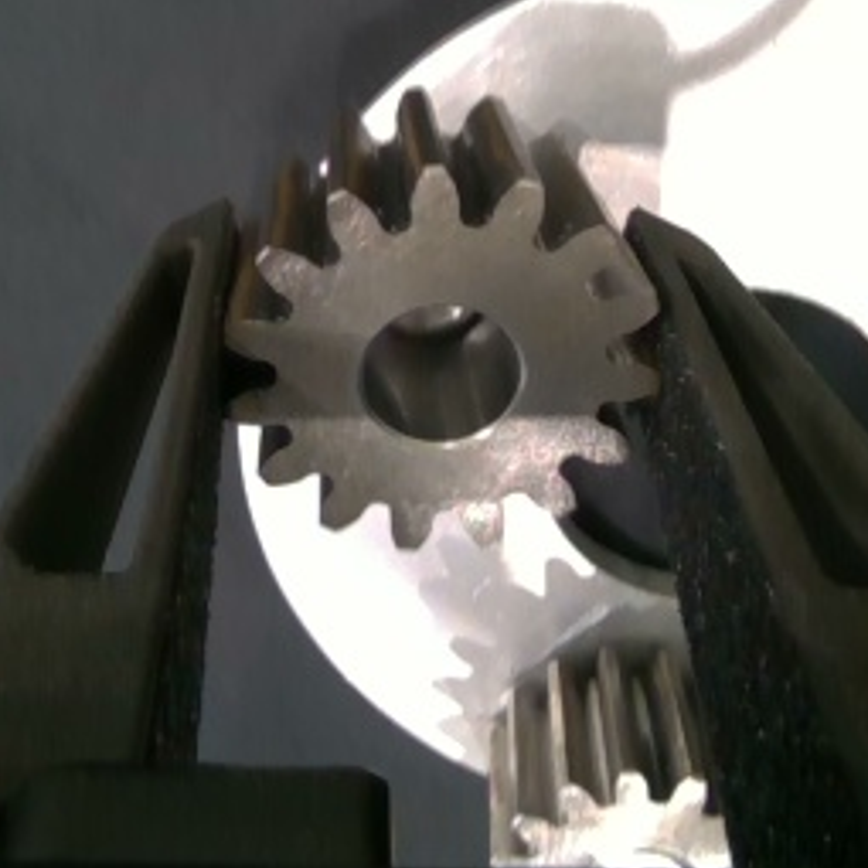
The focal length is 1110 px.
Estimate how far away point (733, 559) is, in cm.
8.7
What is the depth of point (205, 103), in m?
0.15
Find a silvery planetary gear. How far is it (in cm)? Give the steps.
Pixel: (444, 297)
Edges: (233, 321), (645, 321)
Size in the image = 645 - 233 = 412 px
Real size ~ 3.9 cm
Depth = focal length * real size / size in the image = 1110 * 3.9 / 412 = 10.5 cm
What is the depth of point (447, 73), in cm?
14.1
